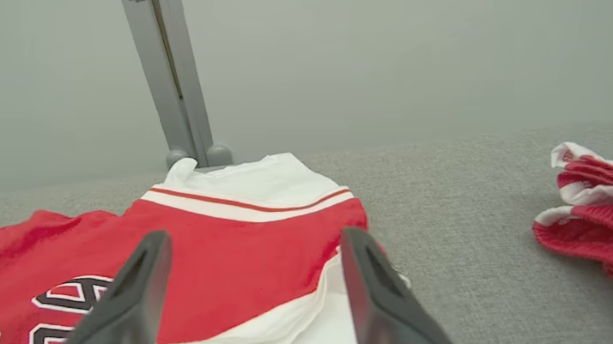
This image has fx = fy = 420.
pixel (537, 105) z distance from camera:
675 millimetres.
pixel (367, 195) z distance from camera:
316 millimetres.
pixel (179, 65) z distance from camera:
608 millimetres.
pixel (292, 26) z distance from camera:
590 millimetres.
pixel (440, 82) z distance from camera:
647 millimetres.
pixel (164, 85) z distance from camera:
622 millimetres.
